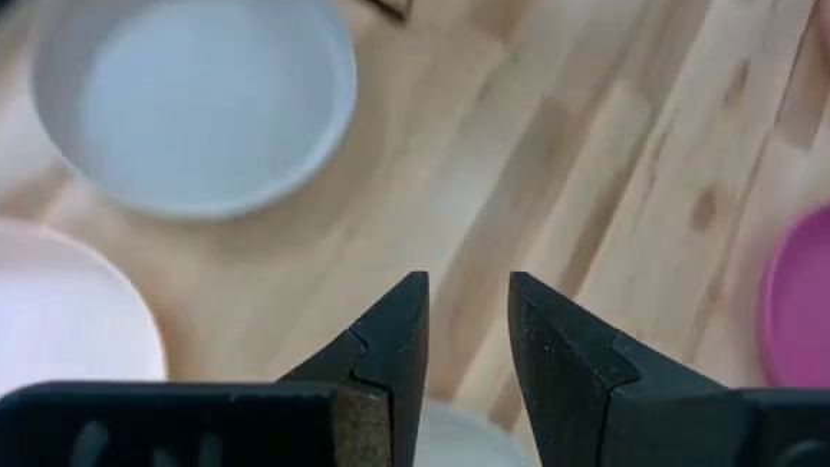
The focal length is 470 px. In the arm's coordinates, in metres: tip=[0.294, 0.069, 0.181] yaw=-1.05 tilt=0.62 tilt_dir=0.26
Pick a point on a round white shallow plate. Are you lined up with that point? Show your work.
Round white shallow plate: at (194, 79)
Where the gripper would land, going straight down: (394, 317)
Gap right in the picture ≈ -0.133 m
Gap up in the picture ≈ 0.150 m
Picture right, in the arm's axes = (cos(yaw), sin(yaw)) = (cos(-1.05), sin(-1.05)) = (0.498, -0.867)
Picture up, in the arm's axes = (-sin(yaw), cos(yaw)) = (0.867, 0.498)
Move = gap right × picture right + gap up × picture up = -0.133 × (0.498, -0.867) + 0.150 × (0.867, 0.498) = (0.064, 0.190) m
New position = tip + move = (0.294, 0.069) + (0.064, 0.190) = (0.358, 0.259) m
Distance to move = √(0.064² + 0.190²) = 0.200 m
Lined up (within 0.02 m)? 0.200 ≥ 0.02, so no
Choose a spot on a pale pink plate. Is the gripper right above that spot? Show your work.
Pale pink plate: at (61, 316)
Where the gripper would land, going straight down: (394, 317)
Gap right in the picture ≈ -0.189 m
Gap up in the picture ≈ 0.000 m
Picture right, in the arm's axes = (cos(yaw), sin(yaw)) = (cos(-1.05), sin(-1.05)) = (0.498, -0.867)
Picture up, in the arm's axes = (-sin(yaw), cos(yaw)) = (0.867, 0.498)
Move = gap right × picture right + gap up × picture up = -0.189 × (0.498, -0.867) + 0.000 × (0.867, 0.498) = (-0.094, 0.164) m
New position = tip + move = (0.294, 0.069) + (-0.094, 0.164) = (0.200, 0.233) m
Distance to move = √((-0.094)² + 0.164²) = 0.189 m
Lined up (within 0.02 m)? 0.189 ≥ 0.02, so no
